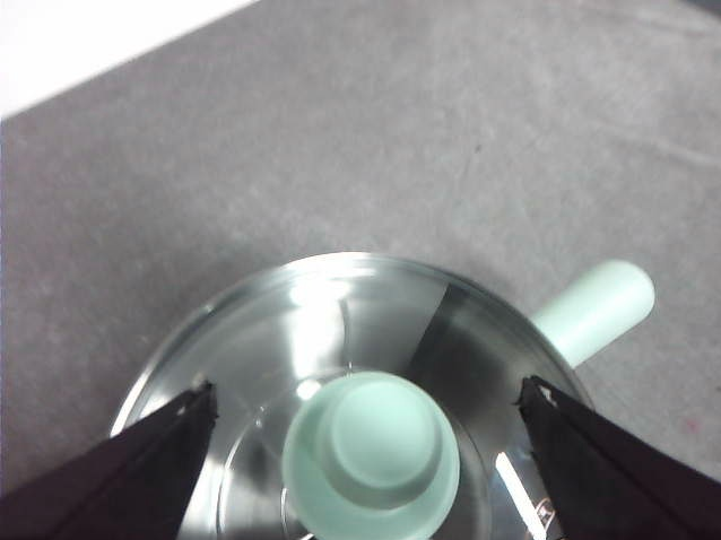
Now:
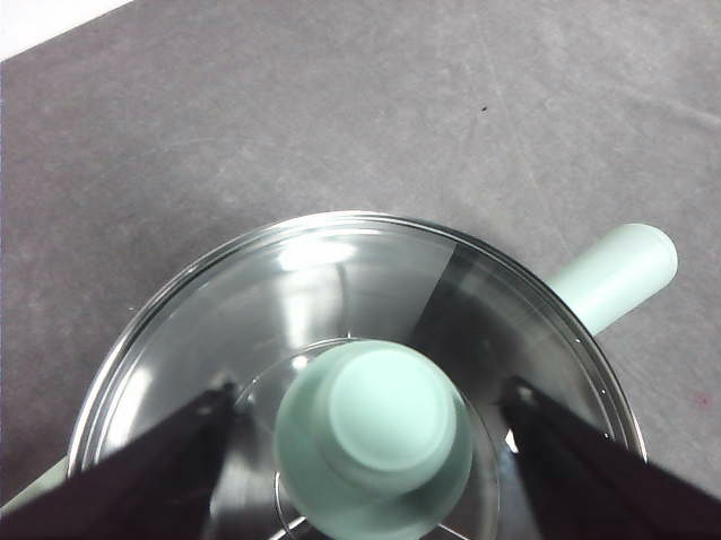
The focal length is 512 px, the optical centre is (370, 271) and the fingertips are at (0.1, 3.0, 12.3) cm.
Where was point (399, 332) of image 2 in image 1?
[397, 362]
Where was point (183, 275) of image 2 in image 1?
[201, 312]
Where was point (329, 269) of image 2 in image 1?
[332, 305]
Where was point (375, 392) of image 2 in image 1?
[373, 419]
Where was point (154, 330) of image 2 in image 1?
[174, 363]
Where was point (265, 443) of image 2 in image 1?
[272, 467]
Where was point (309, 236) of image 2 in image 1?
[314, 277]
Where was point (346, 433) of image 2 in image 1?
[347, 456]
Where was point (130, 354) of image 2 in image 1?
[153, 385]
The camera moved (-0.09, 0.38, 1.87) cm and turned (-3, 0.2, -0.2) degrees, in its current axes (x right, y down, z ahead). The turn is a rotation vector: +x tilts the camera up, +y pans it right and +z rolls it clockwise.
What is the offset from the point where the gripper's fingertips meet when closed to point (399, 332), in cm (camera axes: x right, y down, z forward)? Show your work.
Same point in image 1: (397, 362)
Lens distortion: small
Corrected for the turn = (397, 362) rotated by (3, -0.2, 0.2) degrees = (395, 335)
Disparity in x = 395 - 399 = -4 px, too small to triangulate
Depth ≈ 18.3 cm
Right of the camera = (x - centre x) · depth / focal length = (399 - 370) · 18.3 / 512 = 1.0 cm
Down from the camera = (y - centre y) · depth / focal length = (332 - 271) · 18.3 / 512 = 2.2 cm
Offset = (right, down, depth) - fingertips = (1.0, 2.2, 18.3) - (0.1, 3.0, 12.3) = (0.9, -0.8, 6.0) cm
Between the fingers? no
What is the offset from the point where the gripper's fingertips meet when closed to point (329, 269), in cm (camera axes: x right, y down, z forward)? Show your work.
Same point in image 1: (332, 305)
Lens distortion: small
Corrected for the turn = (332, 305) rotated by (3, -0.2, 0.2) degrees = (330, 278)
Disparity in y = 278 - 269 = 9 px, too small to triangulate
Depth ≈ 18.0 cm
Right of the camera = (x - centre x) · depth / focal length = (329 - 370) · 18.0 / 512 = -1.4 cm
Down from the camera = (y - centre y) · depth / focal length = (269 - 271) · 18.0 / 512 = -0.1 cm
Offset = (right, down, depth) - fingertips = (-1.4, -0.1, 18.0) - (0.1, 3.0, 12.3) = (-1.5, -3.1, 5.7) cm
Between the fingers? no
